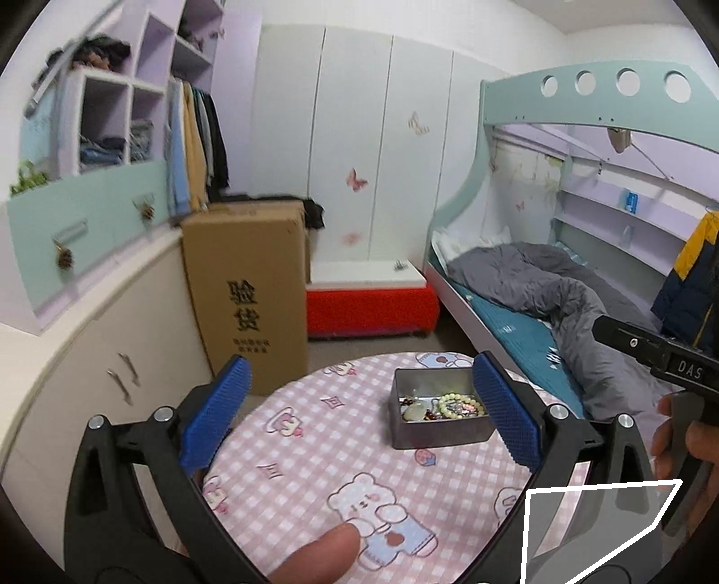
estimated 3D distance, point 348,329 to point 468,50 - 192.5 cm
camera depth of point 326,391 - 39.6 cm
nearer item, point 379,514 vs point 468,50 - point 379,514
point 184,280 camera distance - 87.9 cm
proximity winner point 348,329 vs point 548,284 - point 548,284
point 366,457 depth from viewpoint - 29.7 cm
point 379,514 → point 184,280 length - 97.2 cm
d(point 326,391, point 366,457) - 12.8 cm
